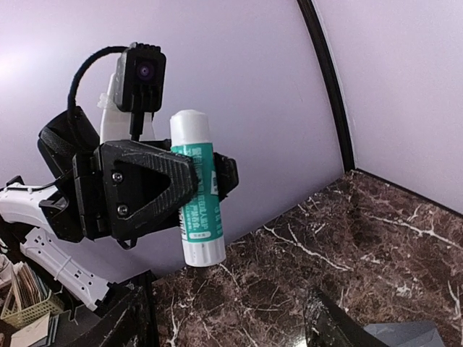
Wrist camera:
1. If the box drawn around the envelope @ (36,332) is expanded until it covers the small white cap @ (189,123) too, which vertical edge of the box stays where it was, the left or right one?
left
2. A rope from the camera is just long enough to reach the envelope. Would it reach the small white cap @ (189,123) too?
yes
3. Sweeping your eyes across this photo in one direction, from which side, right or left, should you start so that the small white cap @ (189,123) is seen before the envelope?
right
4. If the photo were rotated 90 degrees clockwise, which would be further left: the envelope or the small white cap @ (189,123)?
the envelope
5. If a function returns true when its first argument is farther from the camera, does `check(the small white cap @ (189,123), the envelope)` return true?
no
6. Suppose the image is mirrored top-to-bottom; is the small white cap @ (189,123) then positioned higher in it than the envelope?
no
